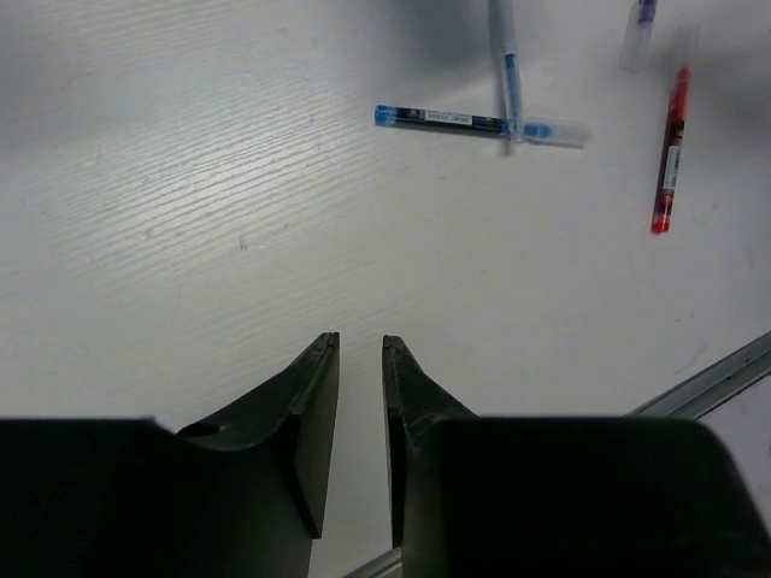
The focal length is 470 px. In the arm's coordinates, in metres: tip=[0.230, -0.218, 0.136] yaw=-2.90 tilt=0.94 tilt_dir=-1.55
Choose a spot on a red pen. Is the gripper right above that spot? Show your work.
Red pen: at (687, 36)
Where the gripper would land: (305, 326)
Offset right in the picture: about 0.262 m
Offset up in the picture: about 0.201 m
Picture right, in the arm's axes = (cos(yaw), sin(yaw)) = (cos(-2.90), sin(-2.90)) = (-0.971, -0.239)
Picture up, in the arm's axes = (-sin(yaw), cos(yaw)) = (0.239, -0.971)
Move = offset right * picture right + offset up * picture up = 0.262 * (-0.971, -0.239) + 0.201 * (0.239, -0.971) = (-0.206, -0.258) m
Target = tip + move = (0.230, -0.218) + (-0.206, -0.258) = (0.024, -0.476) m
Distance to move = sqrt((-0.206)^2 + (-0.258)^2) = 0.330 m
Lined up (within 0.02 m)? 0.330 >= 0.02, so no
